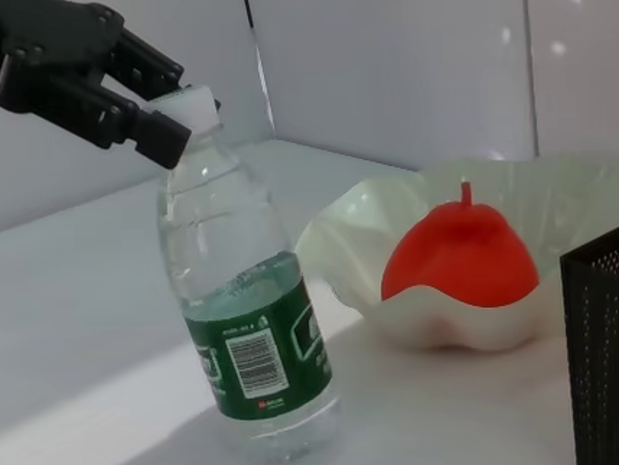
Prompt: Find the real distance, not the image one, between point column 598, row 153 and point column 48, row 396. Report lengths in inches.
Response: ~16.0 inches

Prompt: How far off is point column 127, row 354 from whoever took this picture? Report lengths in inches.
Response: ~22.4 inches

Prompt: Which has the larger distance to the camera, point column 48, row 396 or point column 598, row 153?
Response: point column 598, row 153

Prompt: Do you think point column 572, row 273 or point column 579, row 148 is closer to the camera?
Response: point column 572, row 273

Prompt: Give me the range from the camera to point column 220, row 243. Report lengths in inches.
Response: ~15.1 inches

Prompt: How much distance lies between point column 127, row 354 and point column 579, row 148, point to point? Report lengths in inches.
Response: ~13.7 inches

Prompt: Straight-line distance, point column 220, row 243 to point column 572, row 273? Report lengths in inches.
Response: ~5.8 inches

